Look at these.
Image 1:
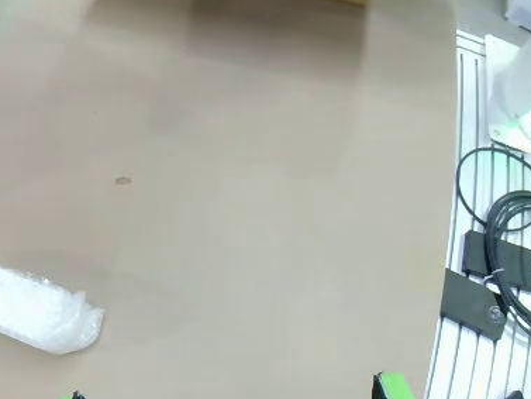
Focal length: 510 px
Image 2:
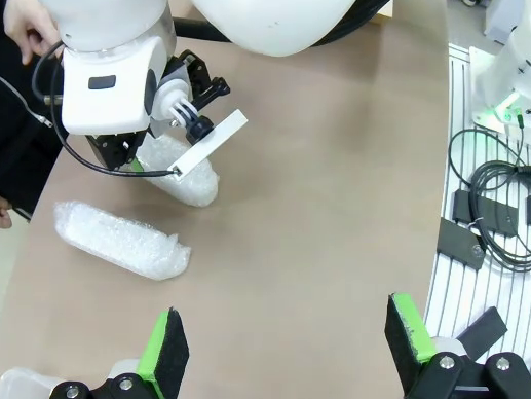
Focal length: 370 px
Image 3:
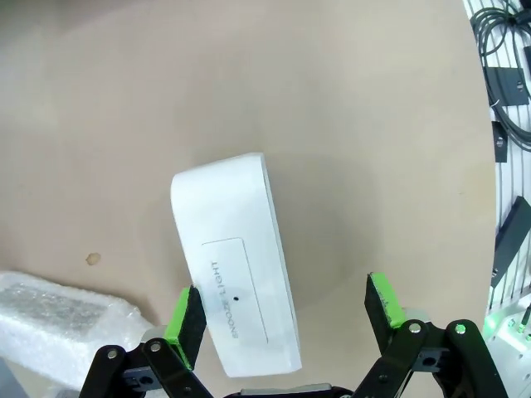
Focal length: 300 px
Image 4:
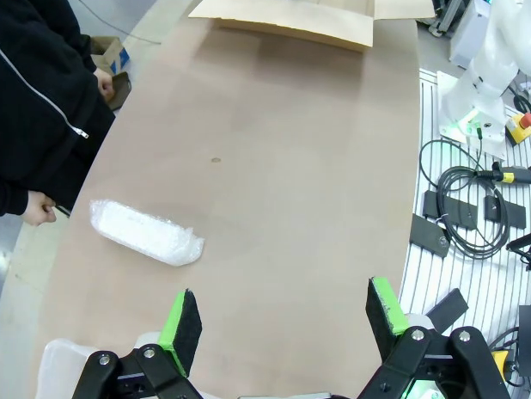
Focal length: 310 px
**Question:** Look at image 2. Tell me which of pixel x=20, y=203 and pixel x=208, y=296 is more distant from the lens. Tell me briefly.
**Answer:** Pixel x=20, y=203 is more distant.

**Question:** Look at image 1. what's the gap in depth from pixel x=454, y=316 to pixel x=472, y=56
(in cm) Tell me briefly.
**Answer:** By about 21 cm.

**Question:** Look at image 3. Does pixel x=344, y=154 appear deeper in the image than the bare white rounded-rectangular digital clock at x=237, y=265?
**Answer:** yes

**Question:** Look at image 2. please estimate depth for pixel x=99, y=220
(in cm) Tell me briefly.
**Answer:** I'd estimate 43 cm.

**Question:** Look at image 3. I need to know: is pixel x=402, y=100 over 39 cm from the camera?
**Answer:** no

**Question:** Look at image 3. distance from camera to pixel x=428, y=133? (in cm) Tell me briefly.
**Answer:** Depth: 21 cm.

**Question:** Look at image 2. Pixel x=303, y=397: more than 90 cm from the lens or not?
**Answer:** no

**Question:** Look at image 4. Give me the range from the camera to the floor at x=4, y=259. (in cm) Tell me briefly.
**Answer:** Estimated at 130 cm.

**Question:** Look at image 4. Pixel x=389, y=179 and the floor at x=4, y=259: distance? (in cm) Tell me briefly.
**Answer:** roughly 191 cm

